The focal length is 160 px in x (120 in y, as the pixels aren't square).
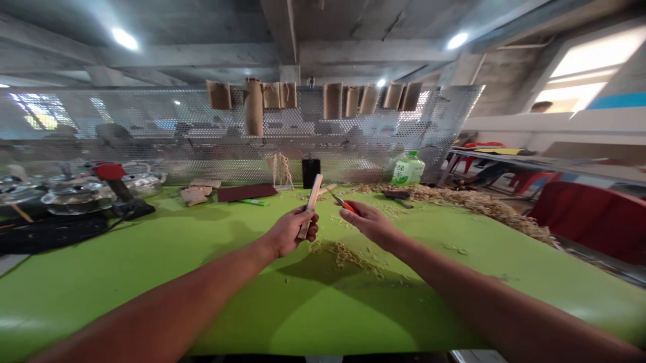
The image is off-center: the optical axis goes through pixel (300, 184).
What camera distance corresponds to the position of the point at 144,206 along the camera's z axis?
52.3 centimetres

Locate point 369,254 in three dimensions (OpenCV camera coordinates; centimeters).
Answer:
(14.8, 19.9, 34.2)

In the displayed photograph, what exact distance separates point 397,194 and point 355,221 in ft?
1.344

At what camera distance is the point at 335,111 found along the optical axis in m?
0.588

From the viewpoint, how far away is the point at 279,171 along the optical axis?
0.707 m

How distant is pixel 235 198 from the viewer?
0.627 meters

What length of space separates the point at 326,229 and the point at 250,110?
0.560m

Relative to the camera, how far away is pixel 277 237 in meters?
0.274

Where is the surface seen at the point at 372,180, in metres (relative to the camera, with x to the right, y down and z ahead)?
(0.361, -0.026, 0.797)

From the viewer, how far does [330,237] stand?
15.59 inches

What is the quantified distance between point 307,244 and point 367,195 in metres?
0.389

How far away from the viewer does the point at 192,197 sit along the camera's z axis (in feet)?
1.955

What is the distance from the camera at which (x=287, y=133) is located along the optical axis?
4.795 metres

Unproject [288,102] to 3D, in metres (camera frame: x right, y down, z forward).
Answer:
(-0.040, -0.380, 0.565)

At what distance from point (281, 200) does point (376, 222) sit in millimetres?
394

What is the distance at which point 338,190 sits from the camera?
687 millimetres

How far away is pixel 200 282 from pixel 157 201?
1.918 feet
